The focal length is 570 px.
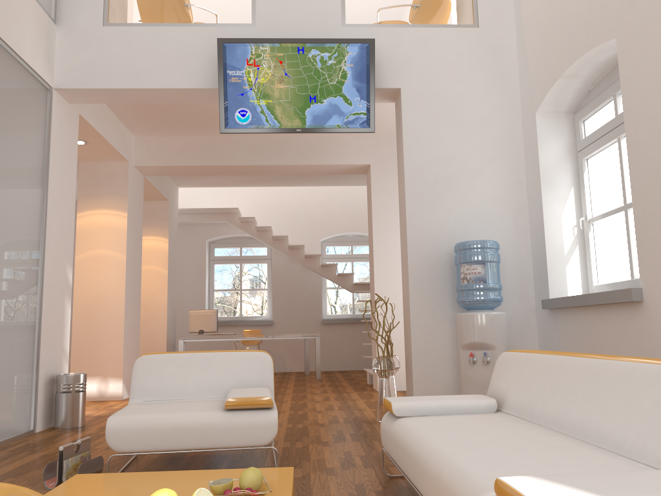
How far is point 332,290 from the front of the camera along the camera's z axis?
13.5m

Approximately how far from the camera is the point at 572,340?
172 inches

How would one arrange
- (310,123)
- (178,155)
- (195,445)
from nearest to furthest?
(195,445)
(310,123)
(178,155)

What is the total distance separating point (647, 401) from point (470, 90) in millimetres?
4053

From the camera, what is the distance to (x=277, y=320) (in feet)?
37.0

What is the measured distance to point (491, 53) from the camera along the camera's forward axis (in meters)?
5.39

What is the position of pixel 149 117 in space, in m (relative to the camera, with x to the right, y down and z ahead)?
(-2.20, -1.59, 6.95)

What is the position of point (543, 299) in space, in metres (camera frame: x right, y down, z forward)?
(1.76, 0.43, 4.75)

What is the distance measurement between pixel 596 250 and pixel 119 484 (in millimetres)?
3973

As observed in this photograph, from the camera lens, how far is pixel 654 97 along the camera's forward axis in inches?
131

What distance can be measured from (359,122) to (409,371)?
89.2 inches

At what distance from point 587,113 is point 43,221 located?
4695 mm

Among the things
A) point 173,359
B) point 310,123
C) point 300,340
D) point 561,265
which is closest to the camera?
point 173,359

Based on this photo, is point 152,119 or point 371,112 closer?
point 371,112

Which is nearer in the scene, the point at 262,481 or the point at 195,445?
the point at 262,481

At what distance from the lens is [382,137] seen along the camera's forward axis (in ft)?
25.6

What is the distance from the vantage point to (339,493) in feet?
9.11

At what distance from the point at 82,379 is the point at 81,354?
217 cm

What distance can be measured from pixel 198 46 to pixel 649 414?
4771 millimetres

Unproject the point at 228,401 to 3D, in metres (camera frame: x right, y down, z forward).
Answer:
(-0.56, 0.84, 3.15)

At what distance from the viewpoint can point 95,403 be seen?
21.9ft

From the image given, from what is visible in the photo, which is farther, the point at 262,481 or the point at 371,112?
the point at 371,112

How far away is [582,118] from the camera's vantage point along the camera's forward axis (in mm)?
4835
